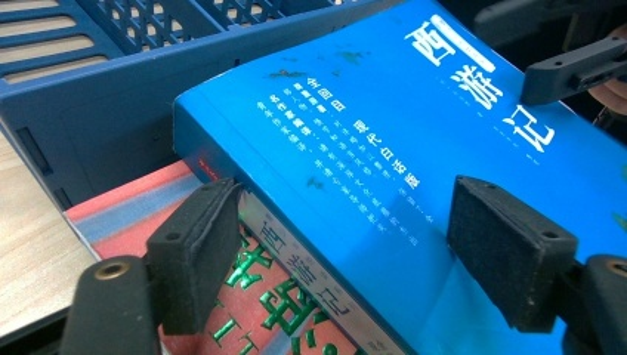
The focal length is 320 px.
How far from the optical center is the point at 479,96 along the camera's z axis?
0.158 meters

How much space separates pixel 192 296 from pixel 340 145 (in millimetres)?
67

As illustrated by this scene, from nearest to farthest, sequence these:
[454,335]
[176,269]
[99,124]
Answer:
[176,269] → [454,335] → [99,124]

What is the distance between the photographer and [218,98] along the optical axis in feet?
0.340

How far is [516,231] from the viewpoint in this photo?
0.065 meters

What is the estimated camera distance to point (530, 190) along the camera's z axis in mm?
133

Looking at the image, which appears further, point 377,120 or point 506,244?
point 377,120

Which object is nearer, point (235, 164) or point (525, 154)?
point (235, 164)

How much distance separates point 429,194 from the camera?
0.369 ft

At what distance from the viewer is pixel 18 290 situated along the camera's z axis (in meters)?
0.141

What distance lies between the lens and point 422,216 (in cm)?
10.6

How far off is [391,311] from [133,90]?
11.5cm

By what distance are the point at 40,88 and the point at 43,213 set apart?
0.325ft

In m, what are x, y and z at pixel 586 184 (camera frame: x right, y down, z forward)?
(0.128, 0.003, 0.150)

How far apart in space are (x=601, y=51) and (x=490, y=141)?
69 mm

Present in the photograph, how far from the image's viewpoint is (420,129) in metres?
0.129

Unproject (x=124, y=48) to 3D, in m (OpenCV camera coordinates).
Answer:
(-0.132, -0.090, 0.221)
